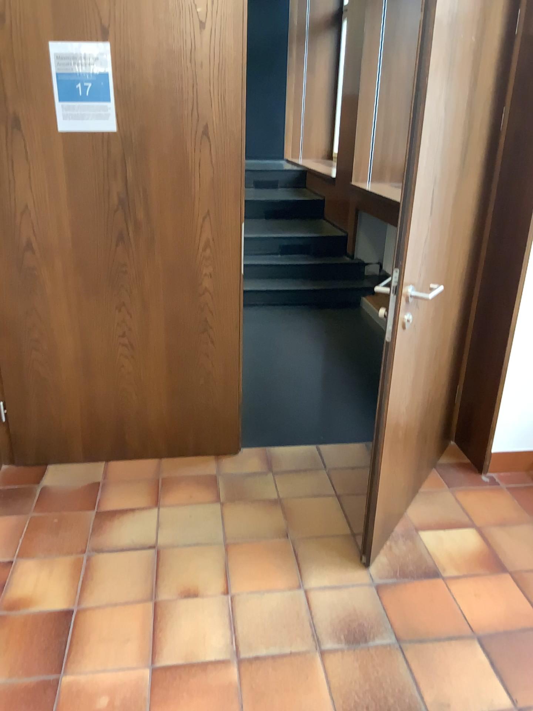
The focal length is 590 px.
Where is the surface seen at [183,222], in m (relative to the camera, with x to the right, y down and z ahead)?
(-0.33, -0.51, 2.39)

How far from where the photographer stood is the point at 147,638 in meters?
1.79

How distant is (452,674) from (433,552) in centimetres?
53

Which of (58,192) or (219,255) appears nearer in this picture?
(58,192)

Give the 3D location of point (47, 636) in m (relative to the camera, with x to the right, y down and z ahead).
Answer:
(-0.66, 0.87, 1.79)

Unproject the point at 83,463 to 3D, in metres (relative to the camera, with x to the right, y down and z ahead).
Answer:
(-0.83, 0.53, 2.69)

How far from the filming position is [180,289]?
2.49m

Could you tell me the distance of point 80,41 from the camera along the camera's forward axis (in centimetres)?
209

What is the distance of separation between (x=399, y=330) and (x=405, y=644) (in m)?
0.96

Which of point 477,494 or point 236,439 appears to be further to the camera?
point 236,439

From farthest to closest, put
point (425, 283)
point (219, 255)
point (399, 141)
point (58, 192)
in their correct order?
point (219, 255) → point (58, 192) → point (425, 283) → point (399, 141)

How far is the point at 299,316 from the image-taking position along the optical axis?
461 cm

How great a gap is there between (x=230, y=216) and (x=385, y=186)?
903 millimetres

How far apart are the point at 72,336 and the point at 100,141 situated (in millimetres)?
801

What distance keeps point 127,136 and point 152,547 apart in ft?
5.05

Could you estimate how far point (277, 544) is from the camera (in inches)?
86.7

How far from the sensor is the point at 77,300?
2.45m

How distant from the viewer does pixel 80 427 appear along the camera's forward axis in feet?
8.71

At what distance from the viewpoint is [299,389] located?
346cm

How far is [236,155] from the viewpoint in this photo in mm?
2326

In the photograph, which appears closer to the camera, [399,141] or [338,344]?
[399,141]

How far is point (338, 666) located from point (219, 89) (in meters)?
2.00

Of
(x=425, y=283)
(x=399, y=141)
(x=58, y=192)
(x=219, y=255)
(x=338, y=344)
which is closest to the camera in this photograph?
(x=399, y=141)
